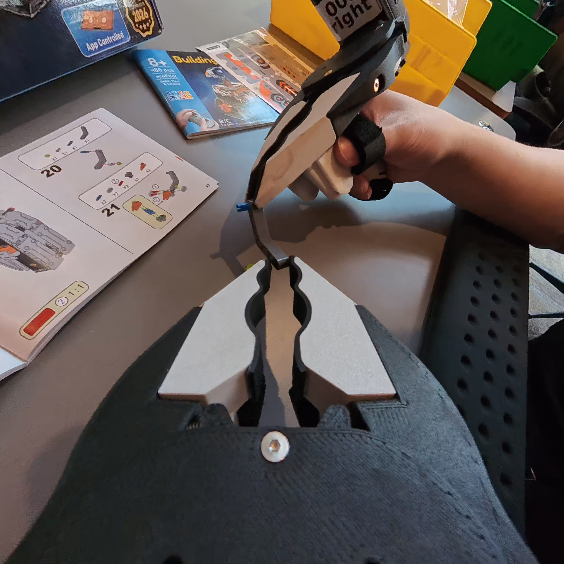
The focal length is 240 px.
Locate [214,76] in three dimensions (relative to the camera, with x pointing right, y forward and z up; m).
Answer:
(-0.078, 0.275, 0.239)

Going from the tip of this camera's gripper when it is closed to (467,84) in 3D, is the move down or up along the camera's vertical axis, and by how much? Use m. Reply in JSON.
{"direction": "up", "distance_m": 0.412}

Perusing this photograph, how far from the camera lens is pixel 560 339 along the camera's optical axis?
0.238 metres

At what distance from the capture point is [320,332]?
83 mm

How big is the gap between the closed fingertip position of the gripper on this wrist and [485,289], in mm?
222

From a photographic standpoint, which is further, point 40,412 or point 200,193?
point 200,193

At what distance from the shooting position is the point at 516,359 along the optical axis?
0.699 ft

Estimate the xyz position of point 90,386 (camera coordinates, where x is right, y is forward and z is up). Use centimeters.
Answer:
(-11.3, 14.0, -6.2)

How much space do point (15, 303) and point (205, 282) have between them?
0.107 m

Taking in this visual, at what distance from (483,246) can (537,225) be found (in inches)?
2.59

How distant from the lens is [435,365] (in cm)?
19.3

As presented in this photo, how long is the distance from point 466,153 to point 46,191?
0.355 meters

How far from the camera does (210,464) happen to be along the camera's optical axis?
0.048 meters

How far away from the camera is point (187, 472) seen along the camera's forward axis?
0.153ft

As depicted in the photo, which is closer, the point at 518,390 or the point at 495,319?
the point at 518,390

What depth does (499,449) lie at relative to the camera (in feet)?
0.573

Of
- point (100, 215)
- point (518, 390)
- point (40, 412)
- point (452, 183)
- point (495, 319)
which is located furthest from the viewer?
point (452, 183)

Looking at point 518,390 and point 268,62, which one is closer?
point 518,390

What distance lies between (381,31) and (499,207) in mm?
221

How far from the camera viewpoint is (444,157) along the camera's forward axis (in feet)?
0.720

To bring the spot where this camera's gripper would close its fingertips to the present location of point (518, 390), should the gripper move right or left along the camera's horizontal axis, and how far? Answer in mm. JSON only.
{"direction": "right", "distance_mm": 200}

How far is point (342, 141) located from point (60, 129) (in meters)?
0.229

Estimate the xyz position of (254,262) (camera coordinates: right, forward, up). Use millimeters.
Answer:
(-24, 202, 17)

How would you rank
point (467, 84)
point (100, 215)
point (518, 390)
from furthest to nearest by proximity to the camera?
1. point (467, 84)
2. point (518, 390)
3. point (100, 215)

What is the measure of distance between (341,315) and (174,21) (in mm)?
427

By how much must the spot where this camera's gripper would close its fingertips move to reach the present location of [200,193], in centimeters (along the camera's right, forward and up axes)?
(-7.2, 5.8, 6.5)

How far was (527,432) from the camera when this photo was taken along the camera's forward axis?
0.210 m
